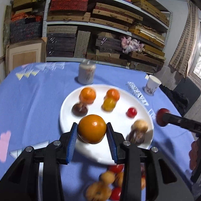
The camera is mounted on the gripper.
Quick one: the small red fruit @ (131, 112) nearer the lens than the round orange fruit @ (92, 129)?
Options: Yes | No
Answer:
No
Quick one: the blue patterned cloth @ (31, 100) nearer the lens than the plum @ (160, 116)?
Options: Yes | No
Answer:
No
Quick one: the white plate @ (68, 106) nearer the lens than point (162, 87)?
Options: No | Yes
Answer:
Yes
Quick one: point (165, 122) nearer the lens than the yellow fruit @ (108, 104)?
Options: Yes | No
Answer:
Yes
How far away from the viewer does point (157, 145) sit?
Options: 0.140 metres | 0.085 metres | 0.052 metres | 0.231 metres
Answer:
0.231 metres
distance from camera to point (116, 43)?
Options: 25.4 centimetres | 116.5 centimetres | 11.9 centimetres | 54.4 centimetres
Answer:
116.5 centimetres
